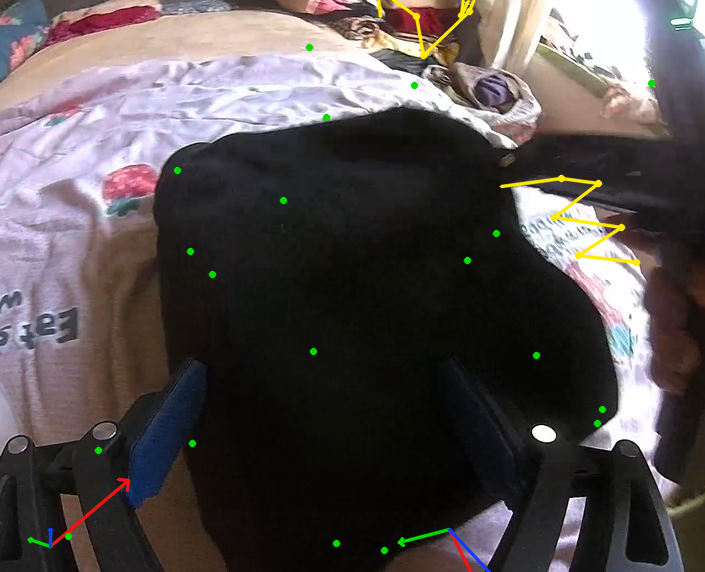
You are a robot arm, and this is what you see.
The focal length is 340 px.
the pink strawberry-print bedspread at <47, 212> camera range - 19.1 centimeters
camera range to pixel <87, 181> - 21.6 centimeters
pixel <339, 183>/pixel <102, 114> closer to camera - pixel <339, 183>
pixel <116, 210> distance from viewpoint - 21.4 centimeters
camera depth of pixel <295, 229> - 14.9 centimeters
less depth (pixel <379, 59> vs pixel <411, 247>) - pixel <411, 247>
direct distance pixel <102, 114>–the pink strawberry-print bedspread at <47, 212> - 19.8 centimeters
